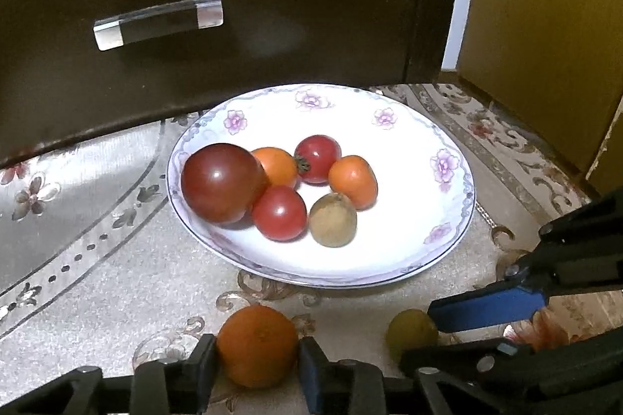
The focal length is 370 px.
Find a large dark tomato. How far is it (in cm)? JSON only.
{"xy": [223, 179], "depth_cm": 17.4}
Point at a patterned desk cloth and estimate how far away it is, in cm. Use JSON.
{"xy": [52, 264], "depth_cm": 20.2}
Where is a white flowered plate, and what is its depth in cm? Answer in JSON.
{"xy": [421, 213], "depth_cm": 20.3}
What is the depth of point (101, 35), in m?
0.198
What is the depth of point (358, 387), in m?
0.092
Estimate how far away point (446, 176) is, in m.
0.203
